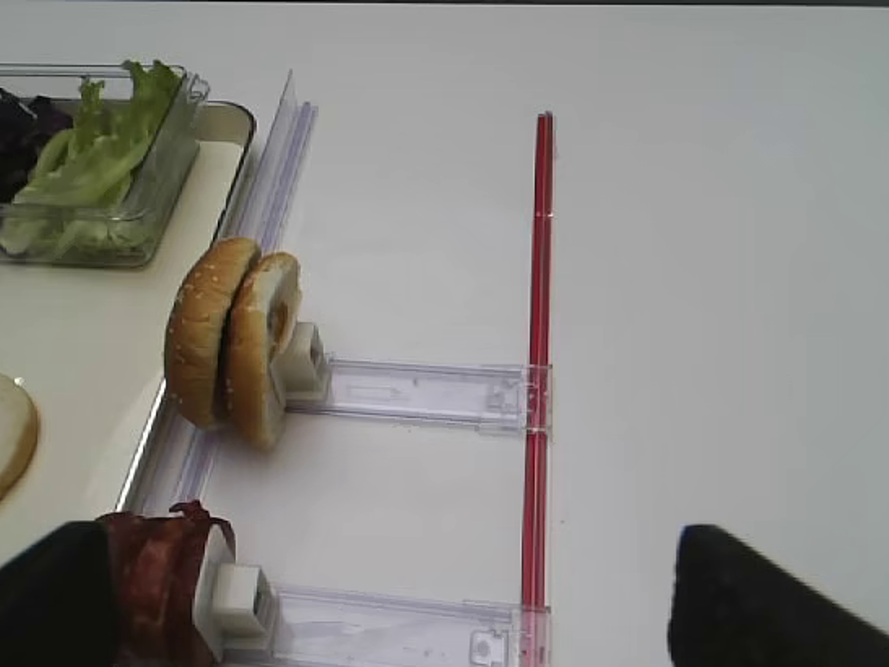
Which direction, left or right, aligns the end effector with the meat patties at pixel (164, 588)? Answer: Pretty sure it's left.
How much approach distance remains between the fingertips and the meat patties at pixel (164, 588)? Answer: The meat patties at pixel (164, 588) is 11.4cm ahead.
